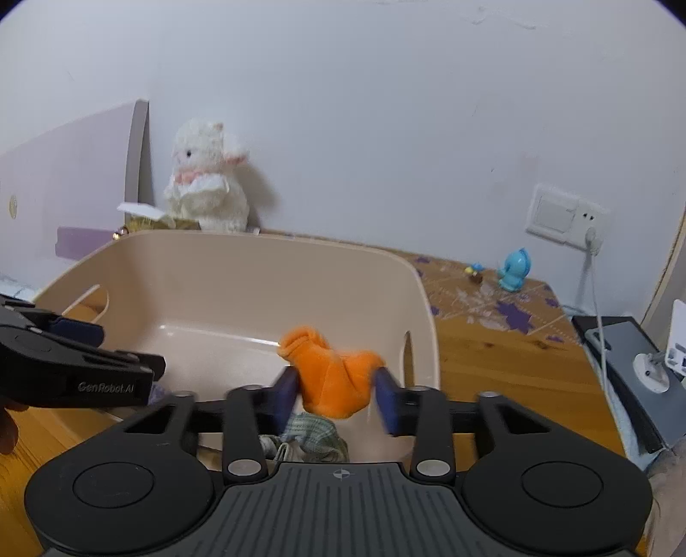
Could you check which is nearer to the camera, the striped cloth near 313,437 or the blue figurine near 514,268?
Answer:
The striped cloth is nearer.
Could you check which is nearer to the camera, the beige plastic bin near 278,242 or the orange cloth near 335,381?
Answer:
The orange cloth is nearer.
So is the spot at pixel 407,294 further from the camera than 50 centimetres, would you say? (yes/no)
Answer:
no
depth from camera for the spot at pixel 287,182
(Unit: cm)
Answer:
Close to 55.4 centimetres.
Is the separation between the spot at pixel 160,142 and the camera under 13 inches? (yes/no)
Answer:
no
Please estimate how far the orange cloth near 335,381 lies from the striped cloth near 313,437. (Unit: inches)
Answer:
The distance is about 4.0 inches.
